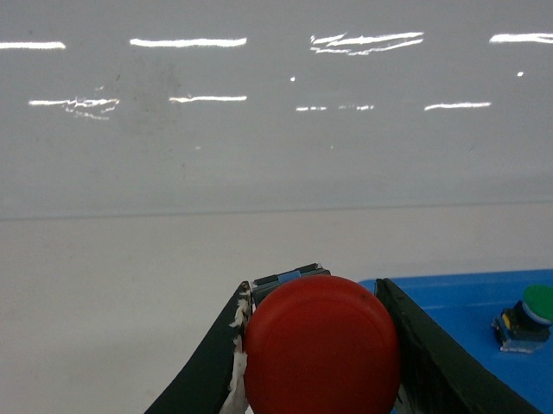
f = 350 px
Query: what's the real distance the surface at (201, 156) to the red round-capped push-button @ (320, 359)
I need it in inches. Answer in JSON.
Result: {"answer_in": 17.6}
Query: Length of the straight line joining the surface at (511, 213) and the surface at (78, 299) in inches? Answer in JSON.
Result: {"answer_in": 23.4}
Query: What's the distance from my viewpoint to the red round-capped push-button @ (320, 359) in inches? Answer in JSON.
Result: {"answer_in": 3.0}
